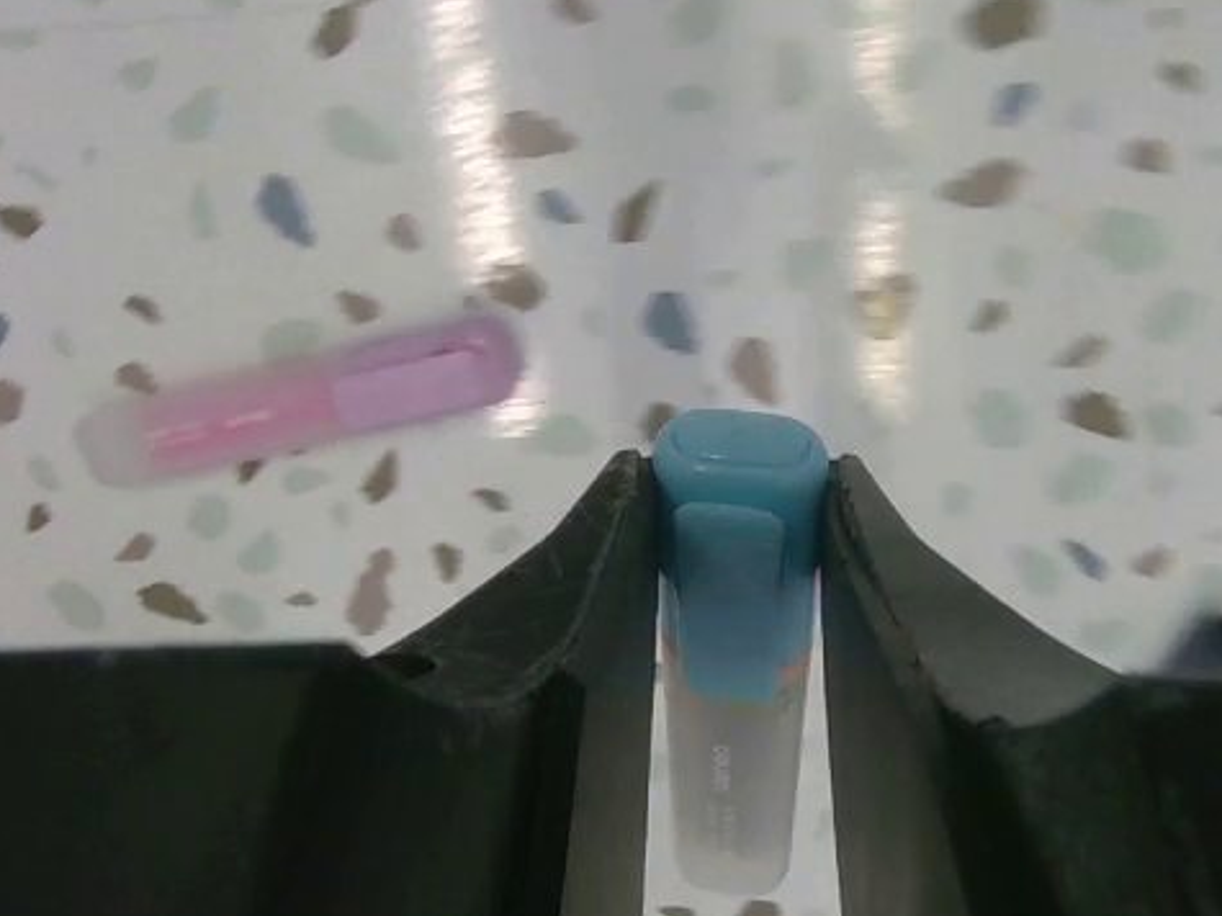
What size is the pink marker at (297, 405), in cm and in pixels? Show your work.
Actual span ~ 12.8 cm
Opposite edges: (86, 458), (518, 351)
Span in the image = sqrt((518 - 86)**2 + (458 - 351)**2) = 445 px
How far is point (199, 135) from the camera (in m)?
0.252
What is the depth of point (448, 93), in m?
0.249
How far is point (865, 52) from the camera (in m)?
0.248
